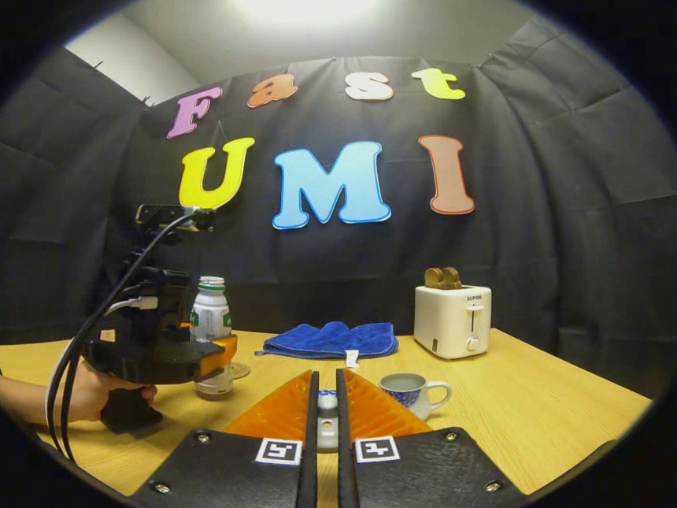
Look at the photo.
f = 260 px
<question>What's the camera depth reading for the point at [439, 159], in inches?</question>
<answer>29.2 inches.</answer>
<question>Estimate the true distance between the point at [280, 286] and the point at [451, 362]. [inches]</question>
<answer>20.8 inches.</answer>
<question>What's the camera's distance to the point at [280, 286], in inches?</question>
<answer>28.9 inches.</answer>
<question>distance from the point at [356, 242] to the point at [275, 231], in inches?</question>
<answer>9.7 inches.</answer>
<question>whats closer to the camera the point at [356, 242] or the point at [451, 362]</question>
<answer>The point at [451, 362].</answer>
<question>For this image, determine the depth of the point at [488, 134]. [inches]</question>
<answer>28.6 inches.</answer>
